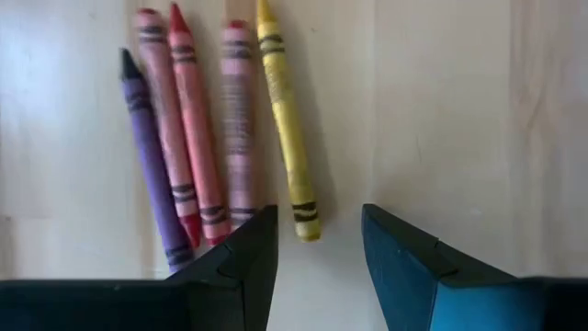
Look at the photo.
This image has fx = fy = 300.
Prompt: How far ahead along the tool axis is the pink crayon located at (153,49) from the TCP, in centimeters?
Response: 2.4 cm.

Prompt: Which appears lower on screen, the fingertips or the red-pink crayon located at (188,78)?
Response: The fingertips.

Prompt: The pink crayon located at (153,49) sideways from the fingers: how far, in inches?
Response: Left 2.5 in.

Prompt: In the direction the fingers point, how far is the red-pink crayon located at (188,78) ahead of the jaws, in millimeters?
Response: 18 mm.

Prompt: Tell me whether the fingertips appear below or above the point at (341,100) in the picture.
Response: Below.

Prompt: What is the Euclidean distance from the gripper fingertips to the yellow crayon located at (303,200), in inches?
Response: 0.5 in.

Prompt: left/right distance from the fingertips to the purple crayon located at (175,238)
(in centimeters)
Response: Left 5.6 cm.

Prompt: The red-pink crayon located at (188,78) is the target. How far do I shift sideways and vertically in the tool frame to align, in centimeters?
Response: Left 5.0 cm and up 4.9 cm.

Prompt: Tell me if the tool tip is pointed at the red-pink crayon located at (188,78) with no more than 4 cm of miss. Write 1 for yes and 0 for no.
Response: 0

